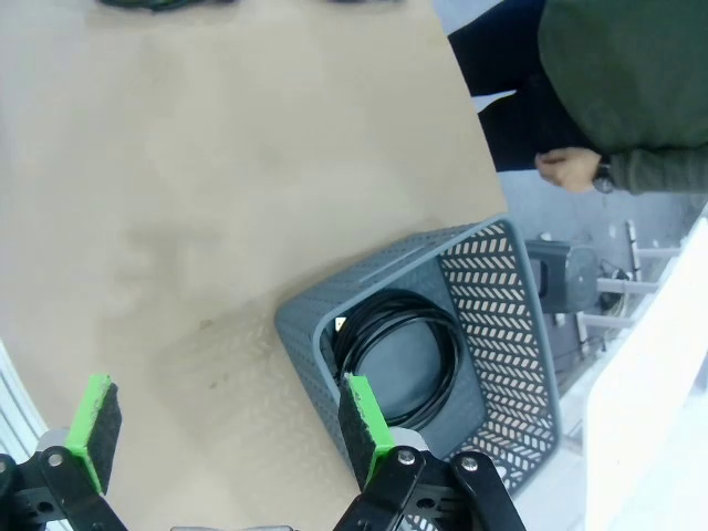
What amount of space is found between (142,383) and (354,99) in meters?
0.351

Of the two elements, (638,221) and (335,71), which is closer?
(335,71)

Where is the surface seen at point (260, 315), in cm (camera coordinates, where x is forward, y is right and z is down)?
(36.6, -8.1, 3.5)

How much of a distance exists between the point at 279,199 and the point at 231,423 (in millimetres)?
220

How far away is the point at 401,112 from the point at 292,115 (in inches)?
4.16

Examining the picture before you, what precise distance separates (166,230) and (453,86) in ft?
1.050

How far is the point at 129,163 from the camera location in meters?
0.350

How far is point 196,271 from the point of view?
1.201 ft

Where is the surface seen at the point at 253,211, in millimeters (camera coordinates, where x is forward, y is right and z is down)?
(367, -88, -62)

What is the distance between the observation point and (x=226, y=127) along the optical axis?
36.7cm

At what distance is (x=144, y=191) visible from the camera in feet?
1.179

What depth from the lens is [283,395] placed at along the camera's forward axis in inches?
14.41

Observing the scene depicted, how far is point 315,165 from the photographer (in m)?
0.368

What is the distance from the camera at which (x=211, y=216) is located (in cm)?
36.7

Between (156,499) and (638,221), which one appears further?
(638,221)

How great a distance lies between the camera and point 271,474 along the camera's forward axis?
1.199 feet

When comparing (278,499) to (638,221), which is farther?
(638,221)

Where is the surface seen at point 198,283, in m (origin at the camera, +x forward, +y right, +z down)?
(0.366, -0.142, 0.005)

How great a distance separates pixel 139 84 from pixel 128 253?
0.174m

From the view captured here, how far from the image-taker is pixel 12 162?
283 millimetres

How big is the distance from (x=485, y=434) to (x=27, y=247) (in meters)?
0.544
